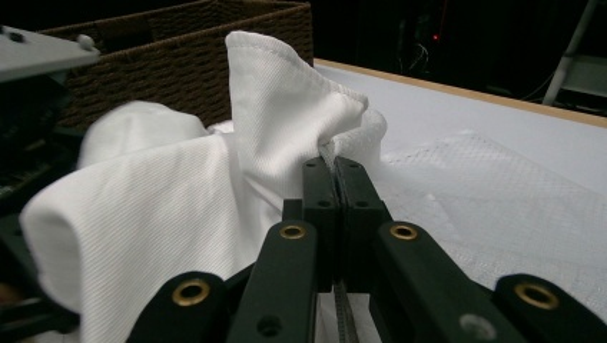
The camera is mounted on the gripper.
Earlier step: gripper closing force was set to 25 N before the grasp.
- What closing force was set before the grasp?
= 25 N
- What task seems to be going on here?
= Handling white fabric, maybe folding or sorting it
- What depth would a depth sensor at the camera report for the cloth seen at 287,122? Measure in metres.
= 0.134
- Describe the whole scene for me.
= A black gripper is closed on a white, ribbed-looking fabric over a white tabletop, with a thin white mesh-like material lying to the right. A brown woven basket sits behind the fabric on the left, and part of another dark device is at the left edge. The background is mostly dark, with a small red light.
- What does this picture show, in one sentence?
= A black robotic gripper pinching white fabric on a white table, with a brown woven basket behind it.
